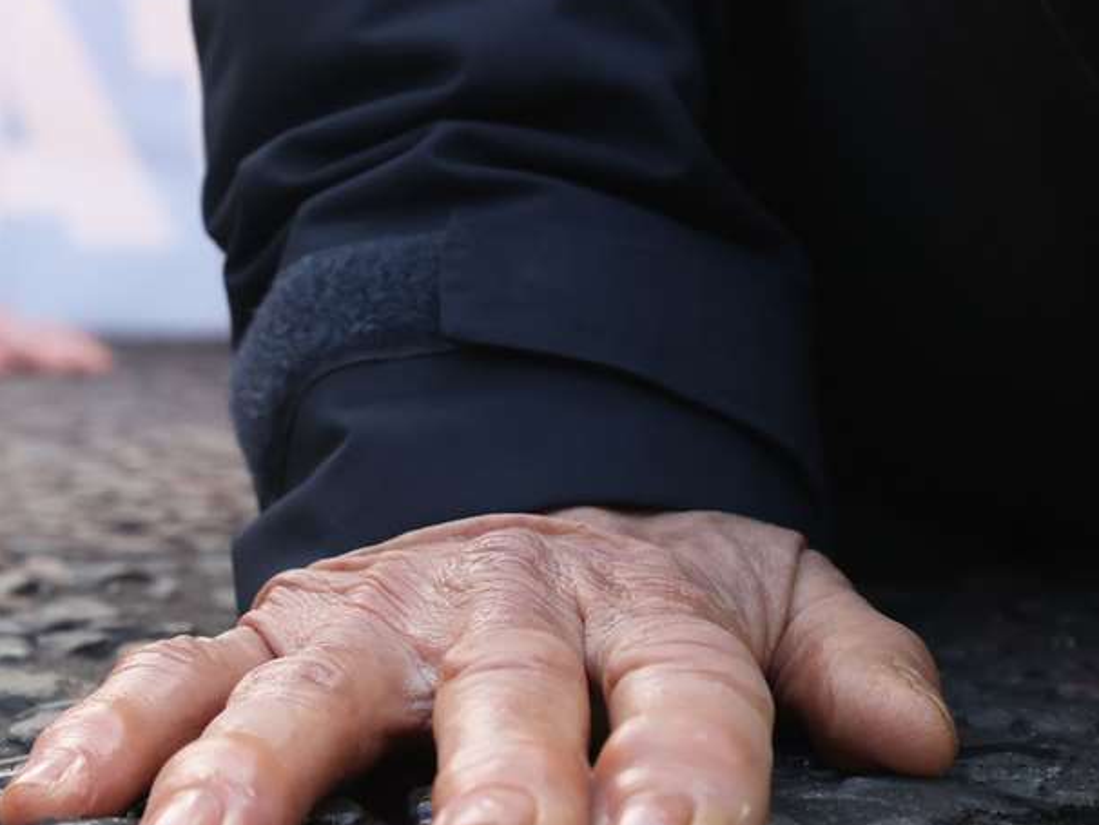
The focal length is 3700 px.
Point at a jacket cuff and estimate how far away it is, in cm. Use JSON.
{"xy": [523, 376], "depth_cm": 73.4}
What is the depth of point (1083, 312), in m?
0.83
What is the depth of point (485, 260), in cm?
74.1
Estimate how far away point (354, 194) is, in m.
0.76
